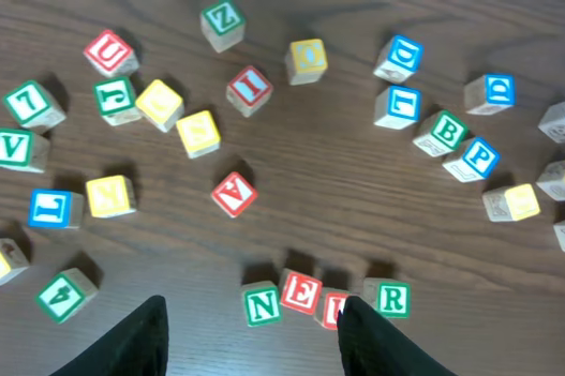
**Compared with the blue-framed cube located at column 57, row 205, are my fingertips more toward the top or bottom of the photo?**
The fingertips are nearer the bottom of the photo than the blue-framed cube located at column 57, row 205.

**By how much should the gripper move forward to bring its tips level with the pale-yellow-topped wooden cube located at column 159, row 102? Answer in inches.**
Close to 9 in.

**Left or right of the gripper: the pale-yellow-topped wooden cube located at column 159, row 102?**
Pretty sure it's left.

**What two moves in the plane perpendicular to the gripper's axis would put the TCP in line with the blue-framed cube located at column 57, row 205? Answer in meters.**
It's 0.16 m left and 0.06 m down in the gripper's frame.

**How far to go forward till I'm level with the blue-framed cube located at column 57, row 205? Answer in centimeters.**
Approximately 18 cm.

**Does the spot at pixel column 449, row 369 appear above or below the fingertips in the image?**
In the image, the spot at pixel column 449, row 369 is below the fingertips.

